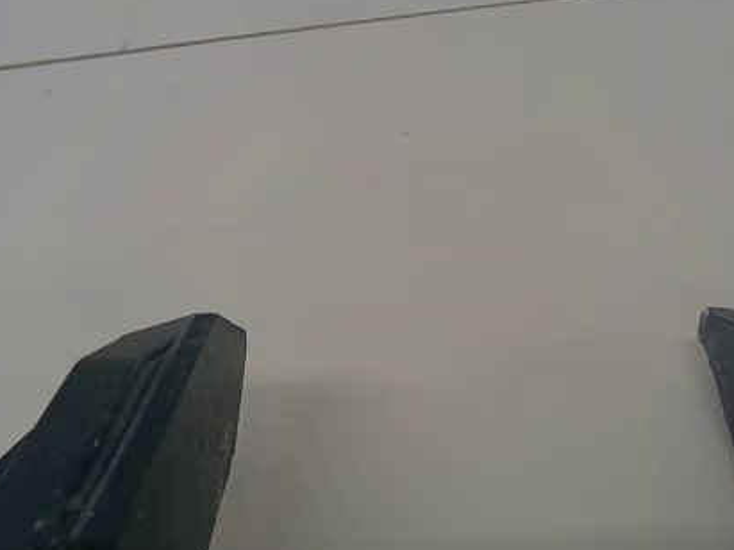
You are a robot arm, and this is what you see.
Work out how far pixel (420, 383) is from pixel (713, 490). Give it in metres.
0.045 metres.
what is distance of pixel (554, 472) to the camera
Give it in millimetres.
97 millimetres.
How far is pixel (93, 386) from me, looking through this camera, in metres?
0.070 metres.
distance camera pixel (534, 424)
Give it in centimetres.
10.3 centimetres.
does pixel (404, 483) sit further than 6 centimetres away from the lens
Yep.
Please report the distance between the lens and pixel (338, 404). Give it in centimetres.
11.1 centimetres.
